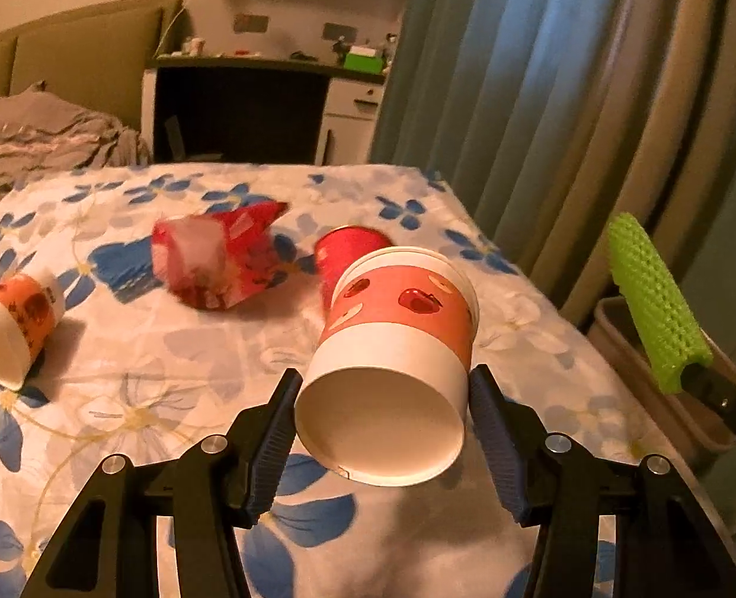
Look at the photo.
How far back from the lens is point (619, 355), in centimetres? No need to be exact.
30
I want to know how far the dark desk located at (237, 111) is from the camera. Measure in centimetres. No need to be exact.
133
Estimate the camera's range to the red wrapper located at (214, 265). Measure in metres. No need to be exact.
0.27
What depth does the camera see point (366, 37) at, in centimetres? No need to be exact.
150
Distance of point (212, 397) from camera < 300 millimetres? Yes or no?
yes
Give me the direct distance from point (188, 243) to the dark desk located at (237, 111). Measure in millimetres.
1388
